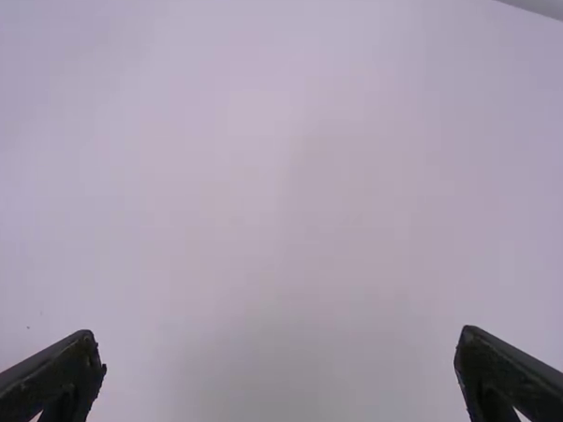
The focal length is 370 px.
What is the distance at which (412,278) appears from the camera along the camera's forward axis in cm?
22.7

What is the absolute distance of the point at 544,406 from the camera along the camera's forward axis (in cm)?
6.5

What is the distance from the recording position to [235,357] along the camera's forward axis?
20.2cm

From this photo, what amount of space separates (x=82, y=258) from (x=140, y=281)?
0.036 metres

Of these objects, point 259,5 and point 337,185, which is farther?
point 259,5

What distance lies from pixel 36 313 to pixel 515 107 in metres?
0.350

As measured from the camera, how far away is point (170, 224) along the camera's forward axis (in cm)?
22.2

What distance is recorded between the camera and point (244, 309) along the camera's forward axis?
0.211m

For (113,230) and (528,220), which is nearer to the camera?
(113,230)

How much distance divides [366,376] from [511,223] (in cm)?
14.1

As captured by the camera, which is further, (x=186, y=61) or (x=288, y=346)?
(x=186, y=61)

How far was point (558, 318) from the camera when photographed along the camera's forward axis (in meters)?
0.228

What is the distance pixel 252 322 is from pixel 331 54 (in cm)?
20.0

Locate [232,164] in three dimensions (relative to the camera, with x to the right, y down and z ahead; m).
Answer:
(-0.032, -0.030, 0.239)

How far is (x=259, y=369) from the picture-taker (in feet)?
0.662

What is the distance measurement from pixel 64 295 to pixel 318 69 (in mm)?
223

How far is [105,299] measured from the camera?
0.205 metres

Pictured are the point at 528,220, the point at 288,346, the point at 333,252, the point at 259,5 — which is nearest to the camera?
the point at 288,346

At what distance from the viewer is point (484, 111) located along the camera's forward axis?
0.897 ft

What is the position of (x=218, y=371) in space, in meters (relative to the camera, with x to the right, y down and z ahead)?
(-0.034, 0.088, 0.199)

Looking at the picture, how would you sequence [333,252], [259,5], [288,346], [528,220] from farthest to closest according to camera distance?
[259,5] → [528,220] → [333,252] → [288,346]

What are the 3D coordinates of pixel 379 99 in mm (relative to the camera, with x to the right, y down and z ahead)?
(71, -81, 267)
